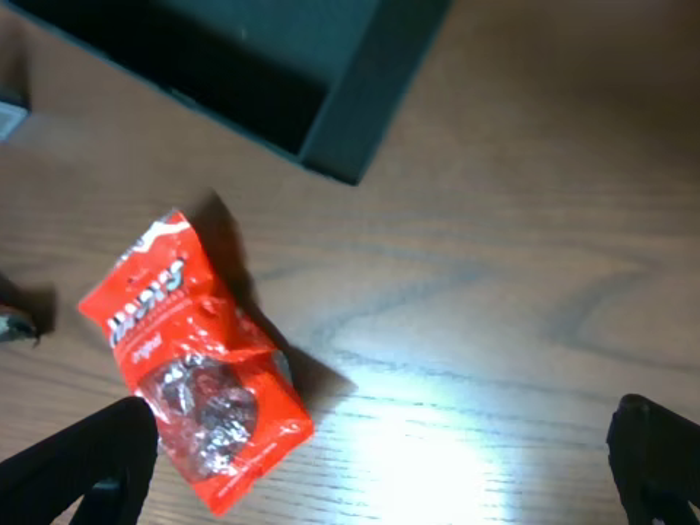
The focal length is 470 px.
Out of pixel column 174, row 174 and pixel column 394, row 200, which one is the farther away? pixel column 174, row 174
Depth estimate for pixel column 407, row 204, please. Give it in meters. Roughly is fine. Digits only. 0.27
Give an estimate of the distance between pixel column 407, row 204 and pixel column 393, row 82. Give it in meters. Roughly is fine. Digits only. 0.07
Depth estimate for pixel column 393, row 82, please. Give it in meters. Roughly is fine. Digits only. 0.25
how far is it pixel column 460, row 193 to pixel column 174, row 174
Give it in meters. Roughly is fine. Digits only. 0.19
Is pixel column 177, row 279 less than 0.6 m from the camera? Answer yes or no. yes
